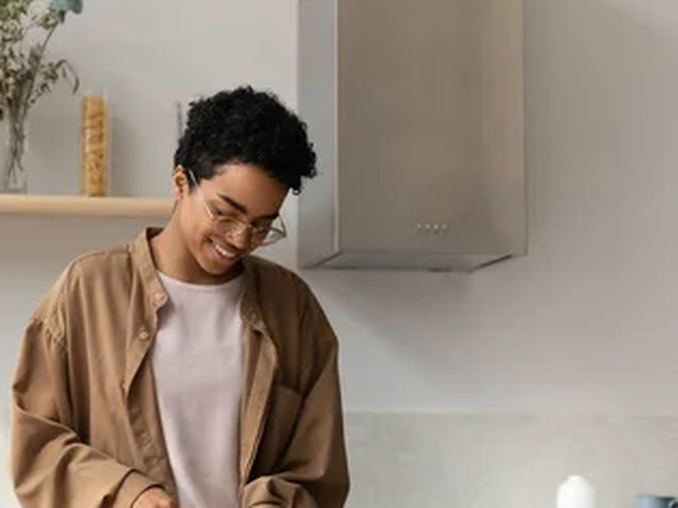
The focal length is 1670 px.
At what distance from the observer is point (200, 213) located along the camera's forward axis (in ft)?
9.09

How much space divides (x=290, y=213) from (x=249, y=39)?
0.44 m

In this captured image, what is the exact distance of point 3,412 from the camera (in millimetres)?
3894

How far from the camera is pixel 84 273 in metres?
2.88

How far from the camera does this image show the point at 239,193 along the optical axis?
273 centimetres

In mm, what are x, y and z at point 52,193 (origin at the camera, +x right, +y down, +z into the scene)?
(-689, -145, 3999)

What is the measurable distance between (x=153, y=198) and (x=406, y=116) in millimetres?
669

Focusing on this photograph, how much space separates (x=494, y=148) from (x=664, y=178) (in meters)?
0.69

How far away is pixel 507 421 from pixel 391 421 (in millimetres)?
301

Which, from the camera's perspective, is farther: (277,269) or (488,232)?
(488,232)

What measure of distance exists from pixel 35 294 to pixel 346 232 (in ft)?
2.58

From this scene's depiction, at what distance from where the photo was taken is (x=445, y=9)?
3.86 metres

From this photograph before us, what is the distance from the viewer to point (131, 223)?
403 centimetres

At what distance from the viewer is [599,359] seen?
427 centimetres

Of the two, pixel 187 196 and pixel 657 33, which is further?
pixel 657 33

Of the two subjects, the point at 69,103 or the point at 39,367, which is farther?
the point at 69,103

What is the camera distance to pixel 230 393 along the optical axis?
2890 mm

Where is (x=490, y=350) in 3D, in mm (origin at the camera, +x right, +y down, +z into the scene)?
(378, 242, 4198)

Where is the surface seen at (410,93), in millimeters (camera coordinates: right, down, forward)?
(163, -366, 3815)

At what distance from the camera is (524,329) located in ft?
13.9

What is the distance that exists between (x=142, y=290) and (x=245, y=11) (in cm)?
143
